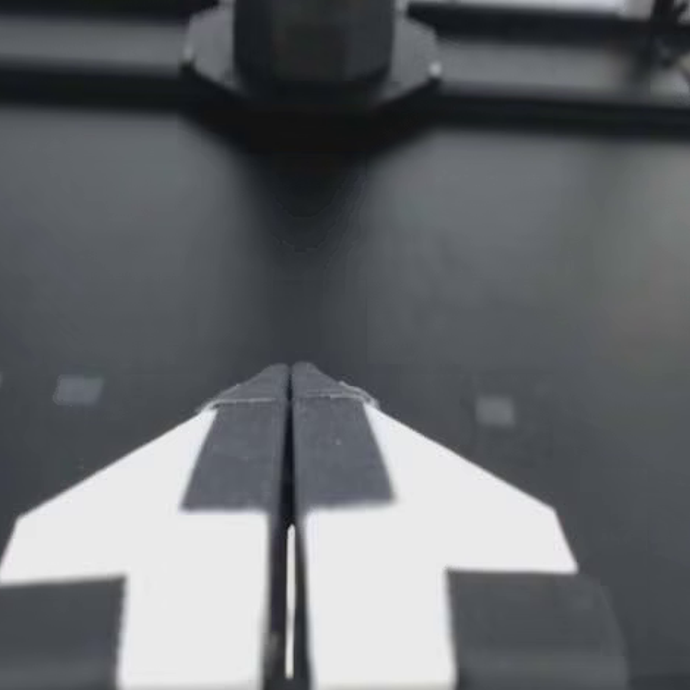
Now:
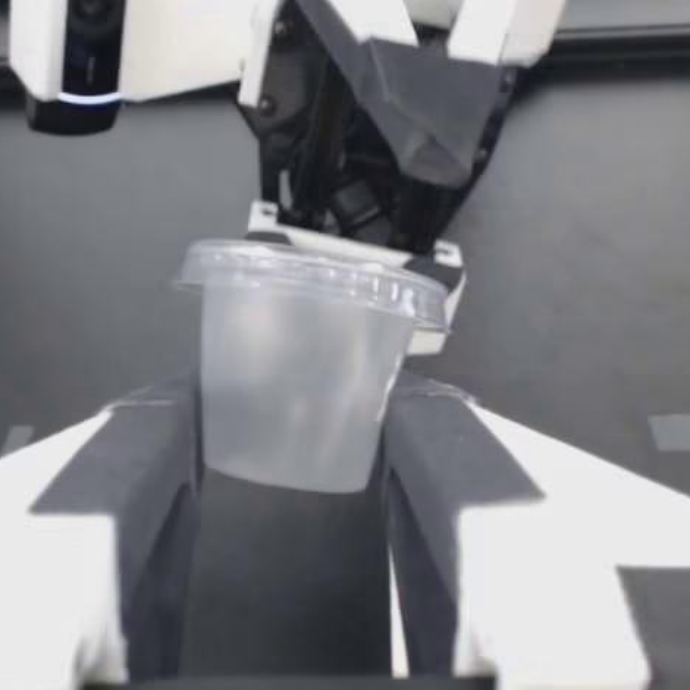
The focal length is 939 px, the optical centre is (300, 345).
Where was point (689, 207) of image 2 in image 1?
[529, 240]
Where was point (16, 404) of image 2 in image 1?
out of view
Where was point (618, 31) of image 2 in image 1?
[494, 86]
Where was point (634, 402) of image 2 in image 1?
[468, 387]
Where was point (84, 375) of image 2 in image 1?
[43, 338]
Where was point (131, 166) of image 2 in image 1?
[81, 165]
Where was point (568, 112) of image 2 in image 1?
[447, 151]
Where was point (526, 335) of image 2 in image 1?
[393, 331]
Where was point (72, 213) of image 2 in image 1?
[30, 202]
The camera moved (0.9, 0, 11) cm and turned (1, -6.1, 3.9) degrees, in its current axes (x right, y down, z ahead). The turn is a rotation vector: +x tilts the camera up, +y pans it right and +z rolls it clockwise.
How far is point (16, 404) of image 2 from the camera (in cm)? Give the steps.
Match in image 1: out of view, so can't triangulate
Estimated depth: about 39.7 cm
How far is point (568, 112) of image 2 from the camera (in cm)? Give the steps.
Match in image 1: (447, 151)
Lens distortion: small
Corrected for the turn = (447, 151) rotated by (-1, 6.1, -3.9) degrees = (537, 151)
Shift in y = 151 - 112 = 39 px
Pixels from centre = 151 - 345 = -194 px
Depth = (focal length * move down - pixels from centre * move ahead) / shift = (939 * 0 - (-194) * 11) / 39 = (0 - (-2134)) / 39 = 2134 / 39 = 54.7 cm
